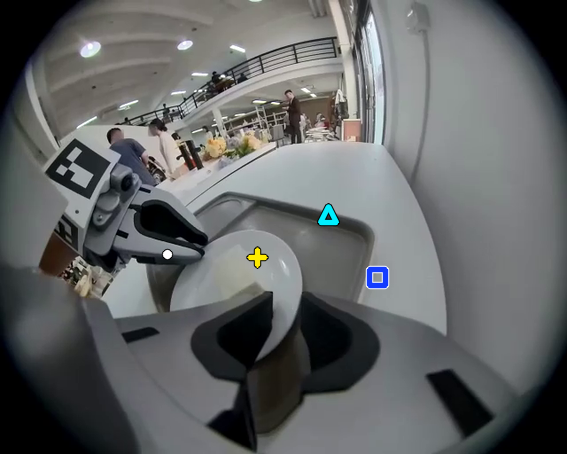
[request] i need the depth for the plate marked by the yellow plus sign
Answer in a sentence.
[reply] The range from the camera to the plate marked by the yellow plus sign is 15.3 cm.
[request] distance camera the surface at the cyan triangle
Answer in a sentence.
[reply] The surface at the cyan triangle has a depth from the camera of 18.1 cm.
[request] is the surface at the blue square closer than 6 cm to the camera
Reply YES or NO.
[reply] NO
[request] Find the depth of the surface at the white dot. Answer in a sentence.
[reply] From the lens, the surface at the white dot is about 12.1 cm away.
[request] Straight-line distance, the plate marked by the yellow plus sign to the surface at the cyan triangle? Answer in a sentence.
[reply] distance from the plate marked by the yellow plus sign to the surface at the cyan triangle is roughly 11.1 cm
